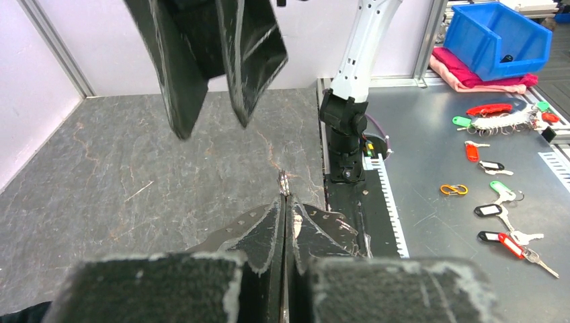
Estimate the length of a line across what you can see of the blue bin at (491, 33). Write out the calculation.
Real size: about 26.0 cm
Edges: (452, 19), (540, 68)
Size in pixels = sqrt((540 - 452)^2 + (68 - 19)^2) = 101 px
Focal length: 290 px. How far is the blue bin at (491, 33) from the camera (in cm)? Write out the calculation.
Distance from the camera = focal length * real size / size in pixels = 290 * 26.0 / 101 = 74.7 cm
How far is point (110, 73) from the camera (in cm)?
87.6
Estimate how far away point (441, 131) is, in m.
0.689
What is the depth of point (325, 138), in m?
0.686
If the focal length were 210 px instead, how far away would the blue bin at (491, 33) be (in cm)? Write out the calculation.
Distance from the camera = focal length * real size / size in pixels = 210 * 26.0 / 101 = 54.1 cm
